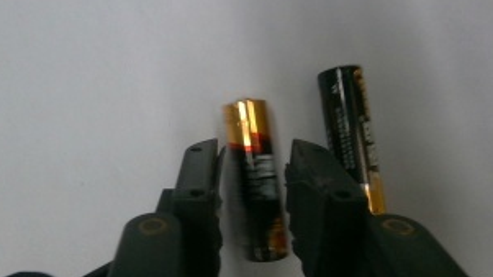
Let me know the length of the battery. I need it in inches.
2.0 inches

Please tell me the depth of the battery as seen from the camera. I need it in inches.
4.0 inches

